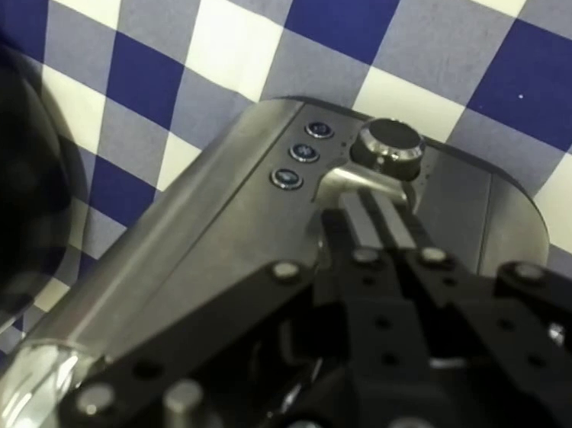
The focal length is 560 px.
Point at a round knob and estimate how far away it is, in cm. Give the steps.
Pixel: (390, 143)
Edge pixels: (357, 134), (420, 159)
Size in pixels = √((420 - 357)² + (159 - 134)²) = 68 px
True size ≈ 2.4 cm
Depth = focal length · true size / size in pixels = 560 · 2.4 / 68 = 19.8 cm
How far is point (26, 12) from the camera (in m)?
0.320
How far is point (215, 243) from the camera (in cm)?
17.2
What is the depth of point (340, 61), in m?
0.255
